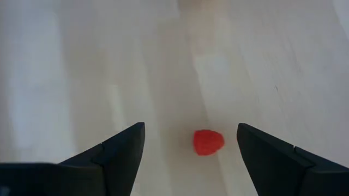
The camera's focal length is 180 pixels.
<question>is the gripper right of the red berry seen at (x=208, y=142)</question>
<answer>nope</answer>
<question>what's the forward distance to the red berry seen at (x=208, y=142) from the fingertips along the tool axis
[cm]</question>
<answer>3.5 centimetres forward.</answer>
